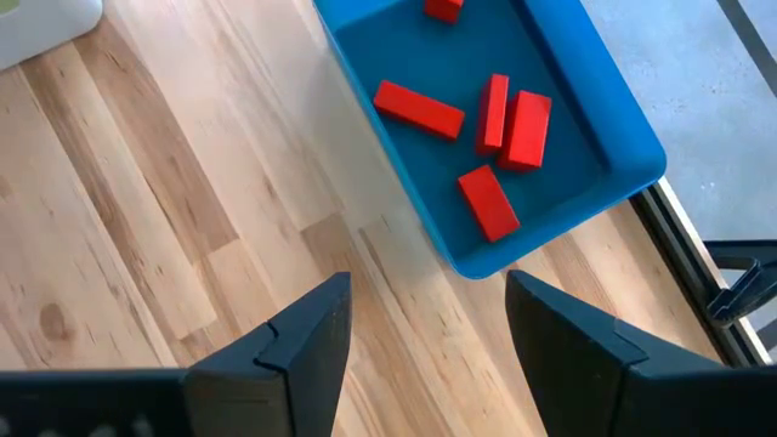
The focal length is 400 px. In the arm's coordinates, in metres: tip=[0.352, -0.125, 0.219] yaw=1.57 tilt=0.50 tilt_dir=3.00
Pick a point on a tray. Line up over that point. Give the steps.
Tray: pixel (631, 159)
Going straight down, the gripper lands at: (388, 277)
Error right in the picture: about 0.201 m
Error up in the picture: about 0.097 m
Picture right, in the arm's axes = (cos(yaw), sin(yaw)) = (cos(1.57), sin(1.57)) = (0.001, 1.000)
Picture up, in the arm's axes = (-sin(yaw), cos(yaw)) = (-1.000, 0.001)
Move = error right * picture right + error up * picture up = 0.201 * (0.001, 1.000) + 0.097 * (-1.000, 0.001) = (-0.097, 0.201) m
New position = tip + move = (0.352, -0.125) + (-0.097, 0.201) = (0.255, 0.076) m
Distance to move = sqrt((-0.097)^2 + 0.201^2) = 0.223 m
Lined up before moving (within 0.02 m)? 0.223 >= 0.02, so no
